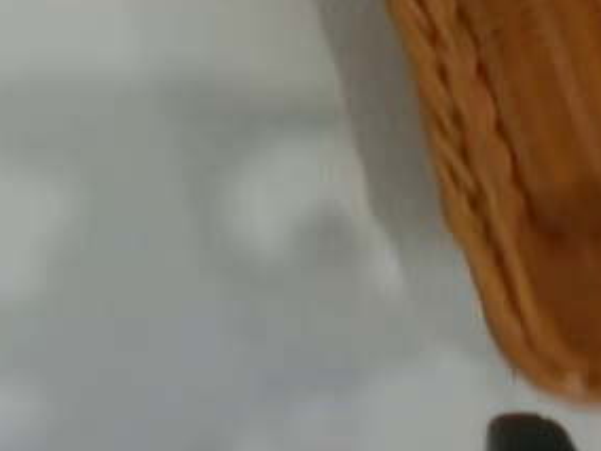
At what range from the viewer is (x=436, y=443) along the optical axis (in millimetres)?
468

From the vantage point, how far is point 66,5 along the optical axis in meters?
0.452

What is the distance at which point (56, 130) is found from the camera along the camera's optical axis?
17.85 inches

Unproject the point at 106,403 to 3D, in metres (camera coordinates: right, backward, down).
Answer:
(-0.068, -0.458, 0.063)

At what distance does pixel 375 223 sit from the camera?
46.4 cm

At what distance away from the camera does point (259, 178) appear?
0.460m

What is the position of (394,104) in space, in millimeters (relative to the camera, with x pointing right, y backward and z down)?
(34, -463, -43)

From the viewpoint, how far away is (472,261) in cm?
37.9

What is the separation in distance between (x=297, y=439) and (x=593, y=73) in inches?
6.61

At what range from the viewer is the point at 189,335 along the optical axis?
0.460m

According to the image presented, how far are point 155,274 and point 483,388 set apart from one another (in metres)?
0.125

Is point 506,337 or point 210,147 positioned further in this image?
point 210,147

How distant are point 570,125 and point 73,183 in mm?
177

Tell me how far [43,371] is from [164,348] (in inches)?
1.66

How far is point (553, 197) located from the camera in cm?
45.9

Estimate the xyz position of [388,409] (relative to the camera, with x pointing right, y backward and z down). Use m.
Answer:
(0.032, -0.467, 0.067)

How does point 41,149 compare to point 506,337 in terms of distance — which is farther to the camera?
point 41,149

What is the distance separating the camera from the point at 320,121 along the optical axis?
0.461m

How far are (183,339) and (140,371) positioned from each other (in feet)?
0.060

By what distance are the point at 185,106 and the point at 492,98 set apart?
109 millimetres
